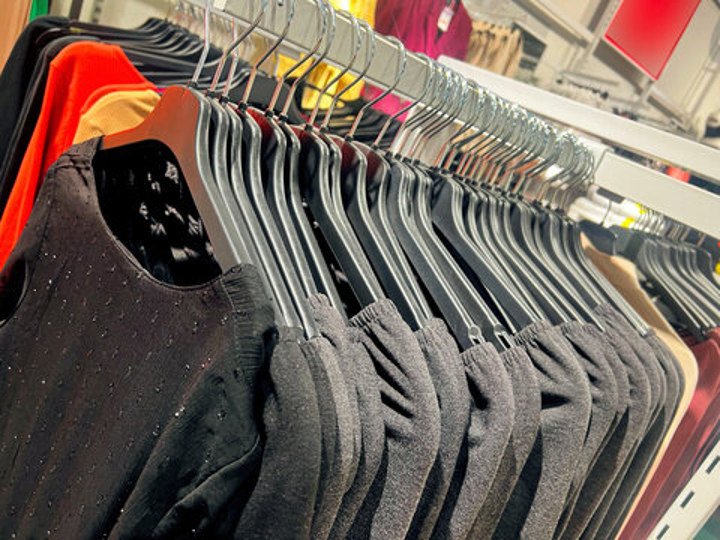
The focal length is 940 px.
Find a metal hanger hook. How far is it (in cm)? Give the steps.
Position in the image: (345, 69)
Endpoints: (311, 125), (359, 23)
Span in pixels = sqrt((359 - 311)^2 + (125 - 23)^2) = 113 px
True span ≈ 11.5 cm
Distance = focal length * true span / span in pixels = 940 * 11.5 / 113 = 95.7 cm
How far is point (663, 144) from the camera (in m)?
1.193
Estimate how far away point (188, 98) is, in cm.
80.6
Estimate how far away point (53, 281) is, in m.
0.833
